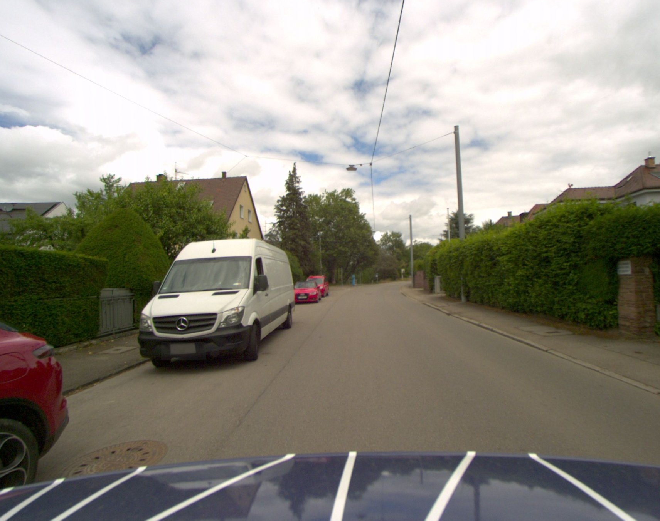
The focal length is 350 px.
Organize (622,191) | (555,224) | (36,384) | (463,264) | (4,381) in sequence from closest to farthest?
(4,381)
(36,384)
(555,224)
(463,264)
(622,191)

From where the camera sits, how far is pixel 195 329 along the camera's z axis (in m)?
5.95

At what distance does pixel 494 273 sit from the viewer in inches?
518

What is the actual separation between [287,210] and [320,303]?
17.8m

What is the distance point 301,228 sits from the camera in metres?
38.3

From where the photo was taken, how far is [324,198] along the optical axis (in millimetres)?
60023

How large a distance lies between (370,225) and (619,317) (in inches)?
2036

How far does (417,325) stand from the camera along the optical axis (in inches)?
467

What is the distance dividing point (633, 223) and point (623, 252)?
598 millimetres

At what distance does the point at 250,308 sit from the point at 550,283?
26.5 ft

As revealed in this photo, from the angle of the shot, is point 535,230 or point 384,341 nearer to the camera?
point 384,341

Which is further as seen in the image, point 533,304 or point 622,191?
point 622,191

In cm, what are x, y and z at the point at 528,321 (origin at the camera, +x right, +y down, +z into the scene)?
(653, 199, 1098)

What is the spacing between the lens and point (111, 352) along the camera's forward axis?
8.47 meters

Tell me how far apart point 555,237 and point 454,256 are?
8.49m

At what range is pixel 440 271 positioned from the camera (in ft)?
70.7

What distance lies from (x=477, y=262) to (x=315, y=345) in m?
9.18

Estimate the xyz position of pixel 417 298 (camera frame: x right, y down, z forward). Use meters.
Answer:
(6.44, 2.79, 25.14)

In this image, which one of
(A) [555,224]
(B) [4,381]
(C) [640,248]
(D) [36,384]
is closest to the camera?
(B) [4,381]

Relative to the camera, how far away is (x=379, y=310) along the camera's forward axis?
17081mm

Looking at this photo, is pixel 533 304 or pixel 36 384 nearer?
pixel 36 384

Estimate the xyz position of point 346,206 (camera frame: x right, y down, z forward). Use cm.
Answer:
(273, -818, 5365)

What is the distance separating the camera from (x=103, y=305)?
9.25 metres
